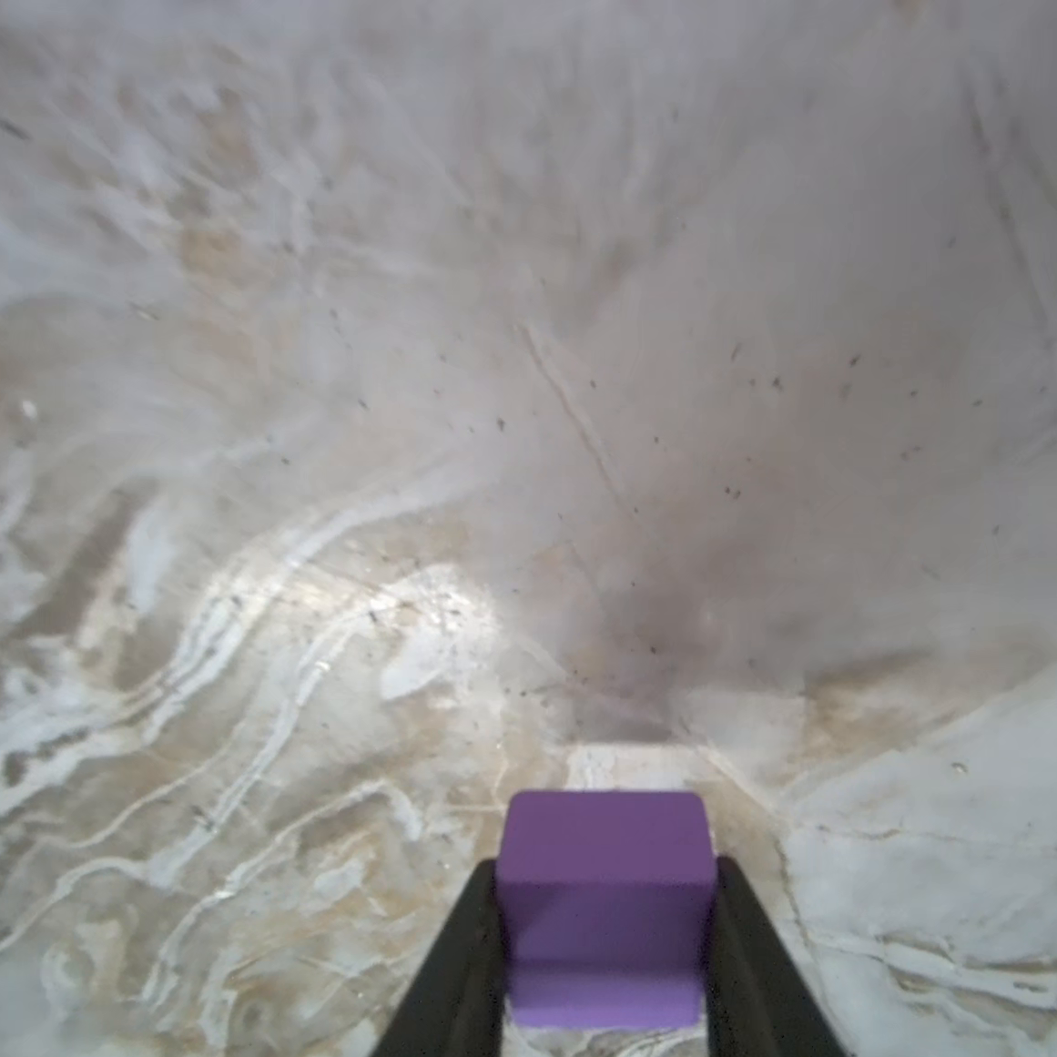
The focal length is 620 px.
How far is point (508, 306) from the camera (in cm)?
9.7
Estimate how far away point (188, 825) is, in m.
0.134
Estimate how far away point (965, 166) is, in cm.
9.0
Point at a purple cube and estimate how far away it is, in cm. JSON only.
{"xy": [604, 858], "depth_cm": 8.4}
